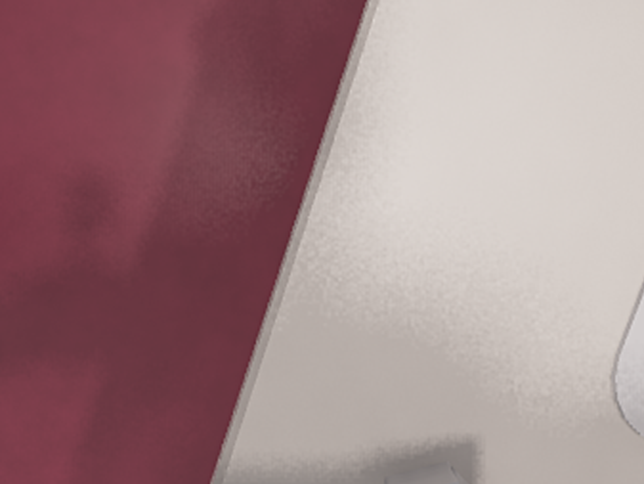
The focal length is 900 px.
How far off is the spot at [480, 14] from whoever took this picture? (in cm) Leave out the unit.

20.5

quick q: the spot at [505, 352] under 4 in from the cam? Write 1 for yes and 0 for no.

0

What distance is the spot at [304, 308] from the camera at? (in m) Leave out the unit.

0.210

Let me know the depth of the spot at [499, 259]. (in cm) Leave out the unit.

21.0

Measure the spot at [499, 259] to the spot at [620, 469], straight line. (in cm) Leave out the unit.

5.8

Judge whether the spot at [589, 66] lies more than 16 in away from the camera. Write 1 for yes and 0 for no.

0

